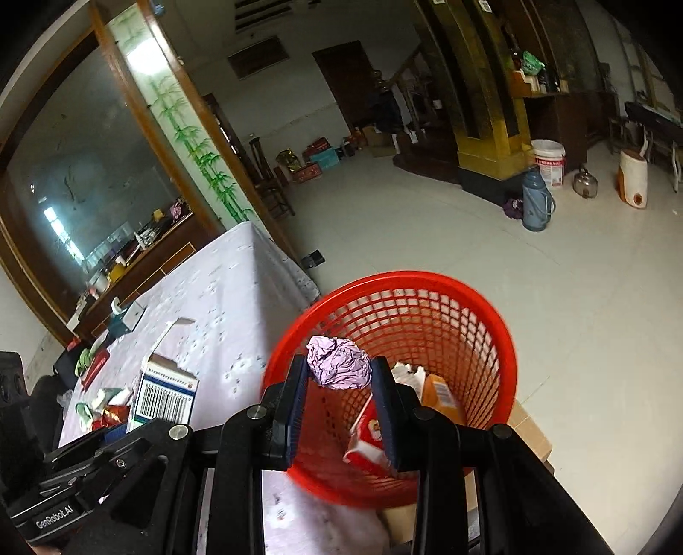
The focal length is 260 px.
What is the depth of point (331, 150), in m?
3.828
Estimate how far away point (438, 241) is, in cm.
154.3
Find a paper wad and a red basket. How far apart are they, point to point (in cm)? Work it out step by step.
Paper wad: pixel (340, 363), depth ≈ 11.1 cm
Red basket: pixel (491, 316), depth ≈ 17.6 cm
Offset across the image ≈ 11.8 cm
Depth offset = 17.6 - 11.1 = 6.5 cm
Distance = √(offset across the image² + depth offset²) = √(11.8² + 6.5²) = 13.5 cm
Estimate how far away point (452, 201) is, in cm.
180.5
